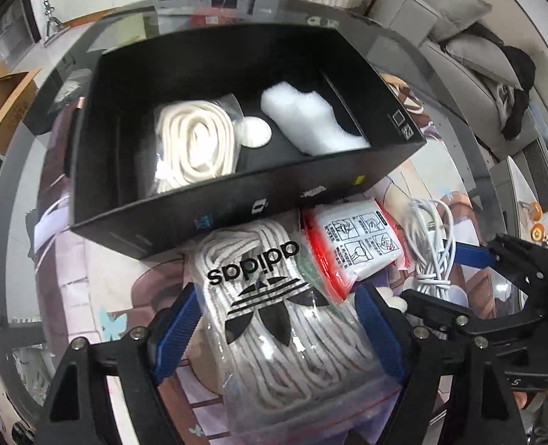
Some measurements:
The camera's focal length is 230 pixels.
Which sits further from the lens, the point at <145, 202> or the point at <339, 47>?
point at <339, 47>
i need the depth for the point at <107, 260>
Use millimeters. Roughly is fine.
123
Answer this for the image: the point at <194, 223> closer to the camera than the point at <358, 67>? True or false?
True
I'm checking: the point at <200, 336> further than 70 mm from the camera? True or false?
True
Between the point at <358, 67> and the point at <363, 126>, what's the distance (millimeters)? Roughly is fine.
45
I want to know how far the point at <363, 126> is from the camera. Use millimeters. Roughly is fine.
150
If you stretched a string from the point at <194, 223> straight to the point at <200, 336>, how long would it be (millimeters)? Roughly is fine.
70
